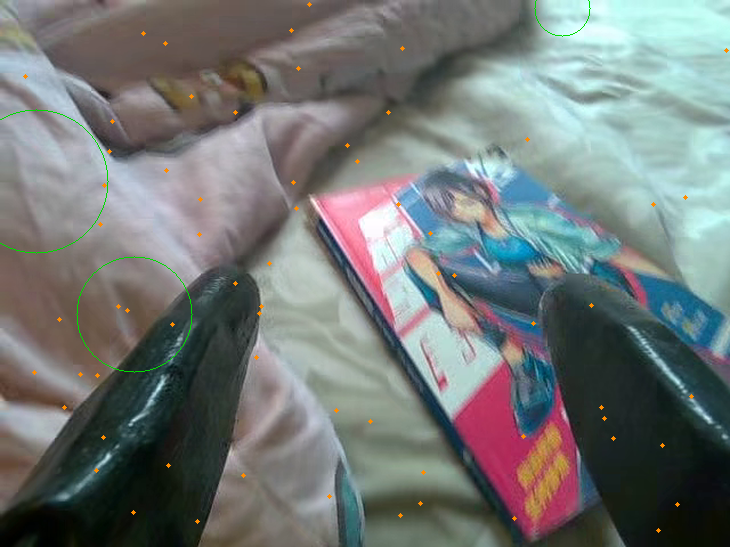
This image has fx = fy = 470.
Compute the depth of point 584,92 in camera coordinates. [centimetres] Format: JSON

{"result_cm": 41.1}

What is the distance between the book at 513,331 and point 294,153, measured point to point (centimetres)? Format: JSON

{"result_cm": 17.3}

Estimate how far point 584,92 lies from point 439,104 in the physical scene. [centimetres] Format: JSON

{"result_cm": 14.1}

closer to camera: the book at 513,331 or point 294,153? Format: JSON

{"result": "book at 513,331"}

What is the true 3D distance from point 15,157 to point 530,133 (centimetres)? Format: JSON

{"result_cm": 32.3}

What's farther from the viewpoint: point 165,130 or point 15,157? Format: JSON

{"result": "point 165,130"}

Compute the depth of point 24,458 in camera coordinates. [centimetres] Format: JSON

{"result_cm": 12.8}

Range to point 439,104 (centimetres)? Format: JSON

{"result_cm": 38.1}

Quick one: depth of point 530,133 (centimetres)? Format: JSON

{"result_cm": 35.2}

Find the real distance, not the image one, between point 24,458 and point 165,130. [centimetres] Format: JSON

{"result_cm": 21.7}

